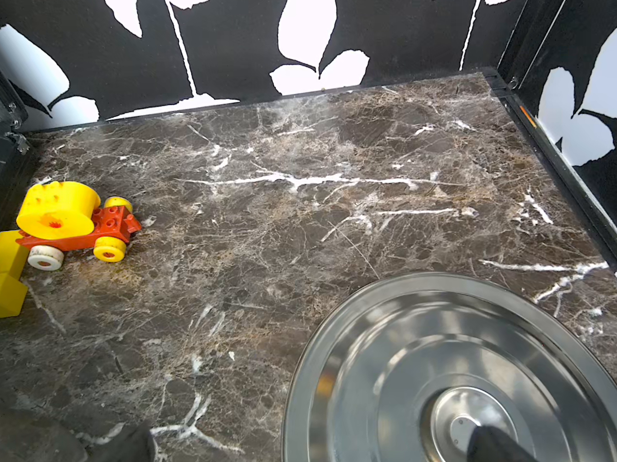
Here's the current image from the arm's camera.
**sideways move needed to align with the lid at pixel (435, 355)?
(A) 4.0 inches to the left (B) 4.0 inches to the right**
B

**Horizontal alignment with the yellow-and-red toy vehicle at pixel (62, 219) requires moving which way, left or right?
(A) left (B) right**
A

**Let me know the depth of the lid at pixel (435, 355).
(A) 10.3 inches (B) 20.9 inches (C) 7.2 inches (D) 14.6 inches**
A

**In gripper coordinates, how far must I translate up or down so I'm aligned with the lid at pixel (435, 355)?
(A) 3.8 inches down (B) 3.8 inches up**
A

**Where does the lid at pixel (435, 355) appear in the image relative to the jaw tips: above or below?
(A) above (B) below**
A

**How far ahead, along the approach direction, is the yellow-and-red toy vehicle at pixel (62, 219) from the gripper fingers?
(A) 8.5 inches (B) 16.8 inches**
A

